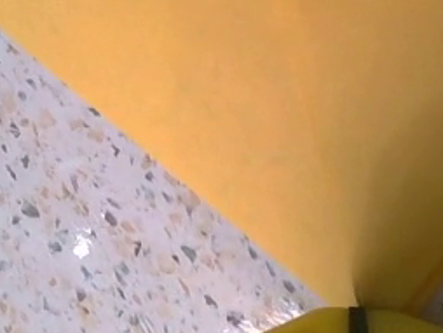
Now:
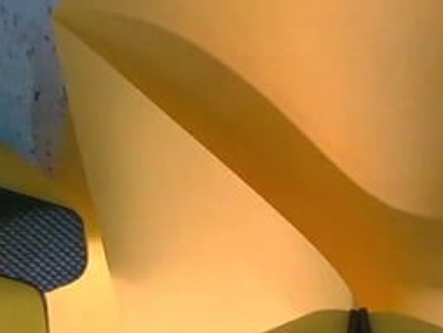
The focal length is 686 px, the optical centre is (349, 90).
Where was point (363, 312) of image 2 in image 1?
on the gripper
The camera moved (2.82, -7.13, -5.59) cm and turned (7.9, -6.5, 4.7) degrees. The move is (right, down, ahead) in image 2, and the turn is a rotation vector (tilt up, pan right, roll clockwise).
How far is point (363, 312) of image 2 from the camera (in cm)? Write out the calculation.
Match in image 1: it moves with the camera, so can't triangulate
Depth ≈ 8.6 cm
